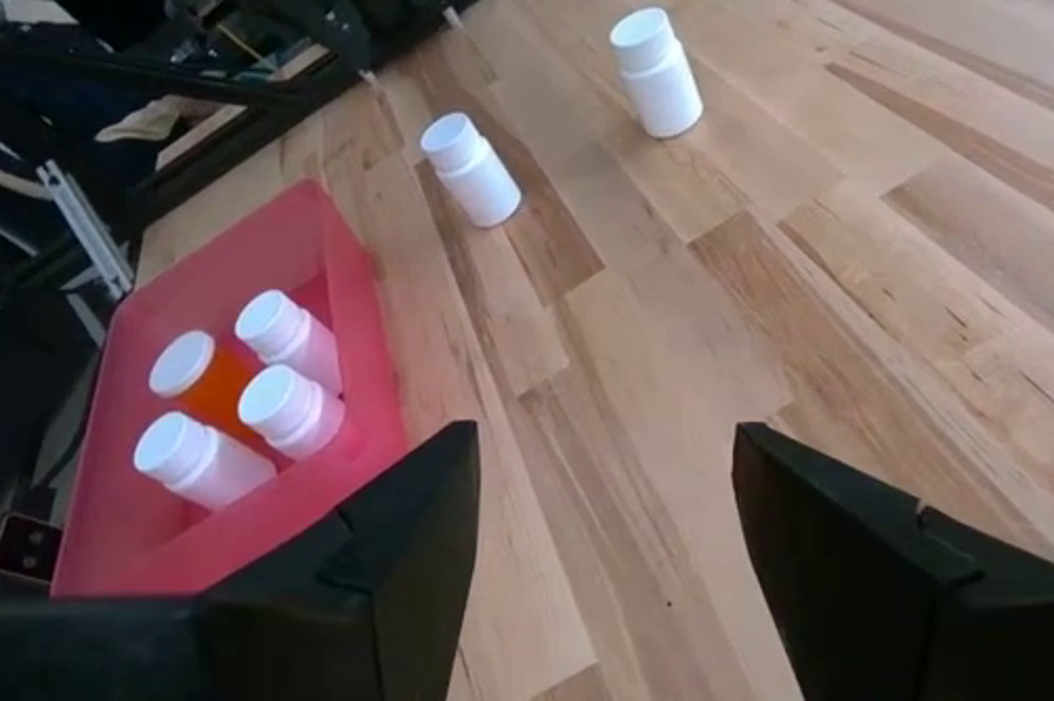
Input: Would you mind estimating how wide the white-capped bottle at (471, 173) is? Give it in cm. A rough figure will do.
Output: Approximately 4 cm
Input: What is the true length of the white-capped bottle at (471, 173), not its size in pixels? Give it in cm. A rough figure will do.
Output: Approximately 8 cm
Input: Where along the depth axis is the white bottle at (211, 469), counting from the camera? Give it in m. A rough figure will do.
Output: Approximately 0.38 m
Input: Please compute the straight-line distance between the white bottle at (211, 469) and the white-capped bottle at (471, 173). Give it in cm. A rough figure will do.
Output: Approximately 23 cm
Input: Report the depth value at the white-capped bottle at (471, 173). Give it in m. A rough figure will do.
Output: Approximately 0.44 m
